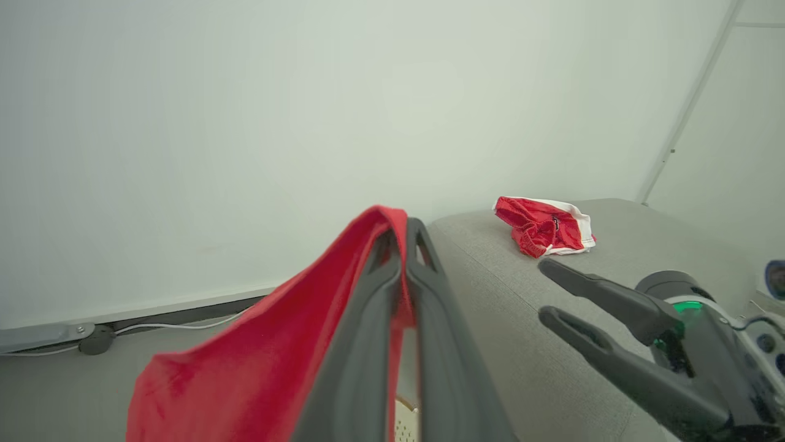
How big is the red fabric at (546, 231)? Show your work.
True span ≈ 15.5 cm
Edges: (506, 222), (580, 240)
Span in the image = √((580 - 506)² + (240 - 222)²) = 76 px
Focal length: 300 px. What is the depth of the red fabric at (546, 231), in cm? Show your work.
Distance = focal length · true span / span in the image = 300 · 15.5 / 76 = 61.2 cm
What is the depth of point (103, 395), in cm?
51.1
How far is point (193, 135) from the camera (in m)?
0.53
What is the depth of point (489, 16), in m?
0.65
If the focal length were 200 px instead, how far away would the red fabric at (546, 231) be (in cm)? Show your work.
Distance = focal length · true span / span in the image = 200 · 15.5 / 76 = 40.8 cm
